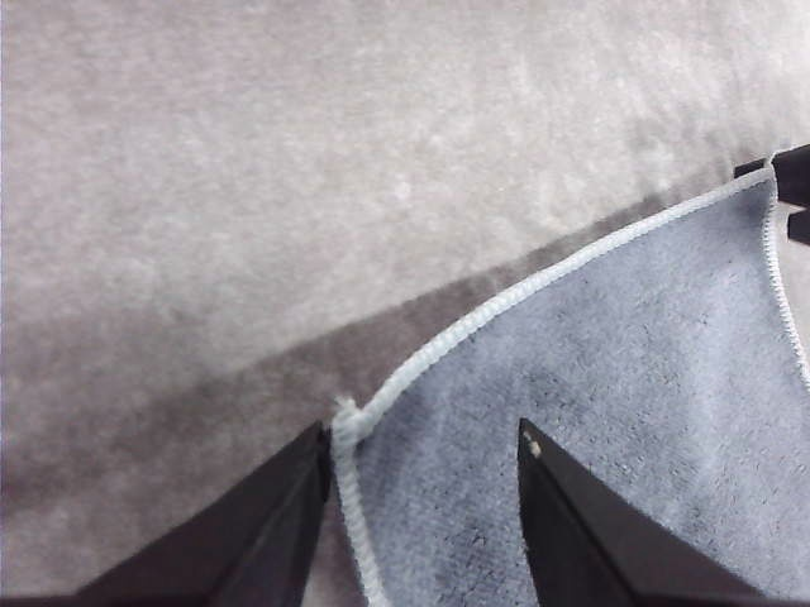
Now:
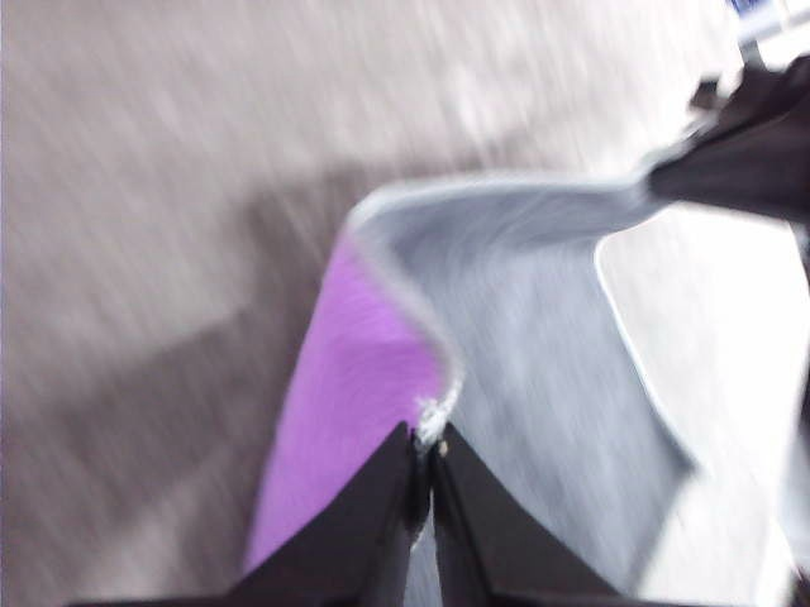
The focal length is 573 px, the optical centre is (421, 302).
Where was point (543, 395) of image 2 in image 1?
[736, 499]
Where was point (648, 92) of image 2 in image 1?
out of view
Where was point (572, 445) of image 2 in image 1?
[766, 560]
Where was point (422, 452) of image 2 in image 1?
on the gripper
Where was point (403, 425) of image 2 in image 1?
on the gripper
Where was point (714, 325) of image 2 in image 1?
out of view
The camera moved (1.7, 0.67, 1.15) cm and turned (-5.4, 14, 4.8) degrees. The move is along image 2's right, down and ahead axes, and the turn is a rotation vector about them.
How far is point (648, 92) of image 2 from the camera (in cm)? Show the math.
Same point in image 1: out of view, so can't triangulate
Depth by eye: about 41.2 cm
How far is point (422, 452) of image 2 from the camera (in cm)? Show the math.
Same point in image 1: it moves with the camera, so can't triangulate
Depth by eye: about 11.2 cm
